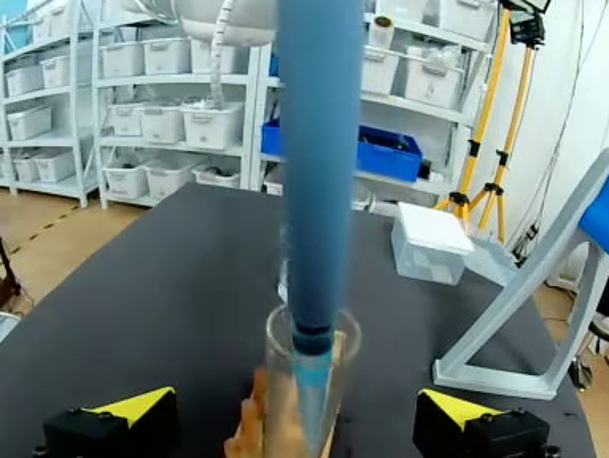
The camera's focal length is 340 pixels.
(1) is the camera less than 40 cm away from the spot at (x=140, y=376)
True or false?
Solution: True.
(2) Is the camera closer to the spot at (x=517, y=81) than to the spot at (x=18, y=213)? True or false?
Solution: True.
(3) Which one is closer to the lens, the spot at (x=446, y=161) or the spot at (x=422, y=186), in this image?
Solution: The spot at (x=422, y=186).
